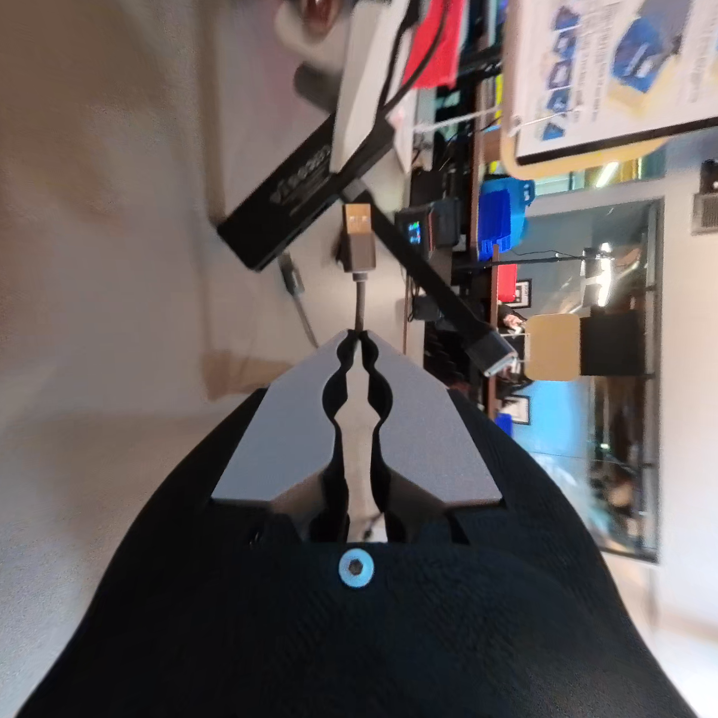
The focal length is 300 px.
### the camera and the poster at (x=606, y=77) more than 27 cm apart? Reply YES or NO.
YES

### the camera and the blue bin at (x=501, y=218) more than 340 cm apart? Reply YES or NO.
NO

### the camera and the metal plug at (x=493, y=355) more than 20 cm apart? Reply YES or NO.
NO

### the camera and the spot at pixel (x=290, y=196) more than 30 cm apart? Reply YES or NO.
NO

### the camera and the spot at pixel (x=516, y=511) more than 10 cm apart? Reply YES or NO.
NO

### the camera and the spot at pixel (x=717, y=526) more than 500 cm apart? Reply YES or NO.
NO

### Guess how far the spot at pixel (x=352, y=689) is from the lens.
The depth of the spot at pixel (x=352, y=689) is 3.8 cm.

